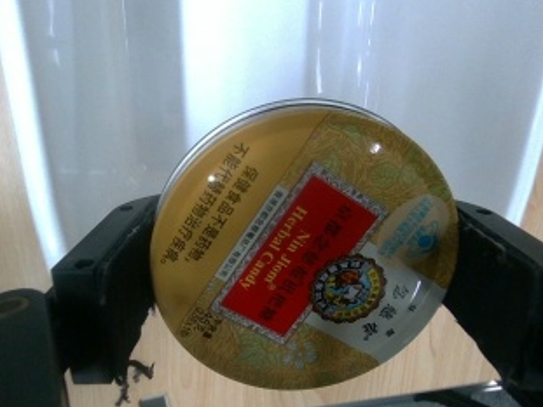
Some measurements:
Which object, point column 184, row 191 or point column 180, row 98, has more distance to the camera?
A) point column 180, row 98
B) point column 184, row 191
A
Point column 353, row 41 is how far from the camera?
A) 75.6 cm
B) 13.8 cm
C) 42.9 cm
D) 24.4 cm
D
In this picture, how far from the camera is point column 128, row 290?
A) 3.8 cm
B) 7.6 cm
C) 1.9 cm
B
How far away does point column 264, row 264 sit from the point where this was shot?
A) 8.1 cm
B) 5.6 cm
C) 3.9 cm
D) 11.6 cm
A
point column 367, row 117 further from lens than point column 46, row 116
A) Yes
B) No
B
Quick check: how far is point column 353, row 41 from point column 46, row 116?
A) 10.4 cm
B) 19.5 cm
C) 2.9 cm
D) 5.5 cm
B
